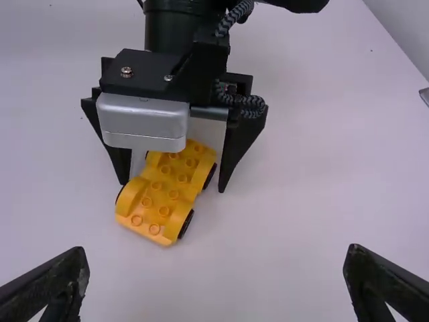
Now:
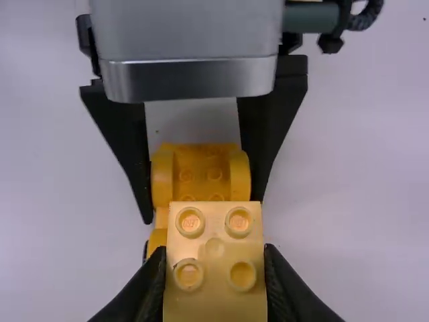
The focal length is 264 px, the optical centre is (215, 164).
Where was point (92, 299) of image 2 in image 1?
[66, 240]
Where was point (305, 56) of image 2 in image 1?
moved
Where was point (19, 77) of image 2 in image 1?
out of view
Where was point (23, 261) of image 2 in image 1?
[1, 234]
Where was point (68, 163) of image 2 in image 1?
[12, 159]
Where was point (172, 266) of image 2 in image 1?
moved
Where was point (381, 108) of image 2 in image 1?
hidden
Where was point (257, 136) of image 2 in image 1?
moved
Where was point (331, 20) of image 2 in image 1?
moved
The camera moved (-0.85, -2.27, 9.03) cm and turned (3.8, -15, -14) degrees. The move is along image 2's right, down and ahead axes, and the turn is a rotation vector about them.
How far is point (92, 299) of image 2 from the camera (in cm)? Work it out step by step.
In image 1: (66, 240)
Lens distortion: small
Corrected for the turn = (66, 240) rotated by (-3.8, 15, 14) degrees = (131, 223)
Shift in y = 223 - 299 = -76 px
Pixels from centre = 223 - 164 = 59 px
Depth = (focal length × move down - pixels from centre × move ahead) / shift = (264 × (-2.27) - 59 × 9.03) / (-76) = (-599.28 - 532.77) / (-76) = -1132.05 / (-76) = 14.9 cm
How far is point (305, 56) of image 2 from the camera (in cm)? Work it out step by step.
In image 1: it moved, so can't triangulate
Estimated depth ≈ 12.1 cm
